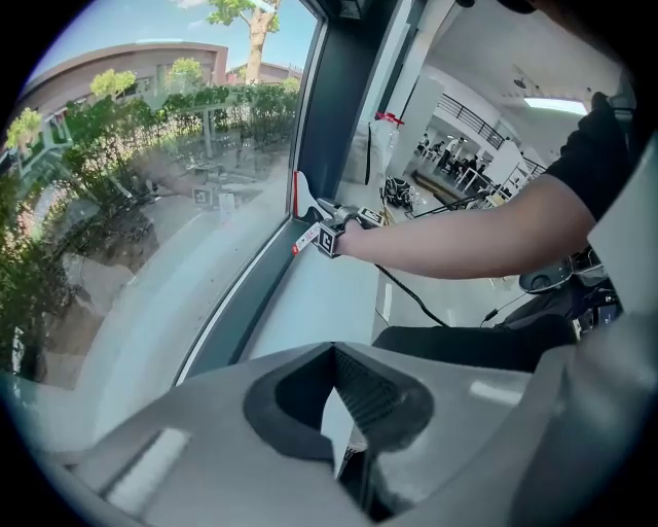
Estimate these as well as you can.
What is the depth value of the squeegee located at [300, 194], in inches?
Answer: About 17.6 in
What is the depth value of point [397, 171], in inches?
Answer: About 95.6 in
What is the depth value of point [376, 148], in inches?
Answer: About 16.1 in
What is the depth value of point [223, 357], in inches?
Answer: About 9.4 in
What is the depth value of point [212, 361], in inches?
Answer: About 9.0 in
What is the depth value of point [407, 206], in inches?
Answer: About 71.5 in
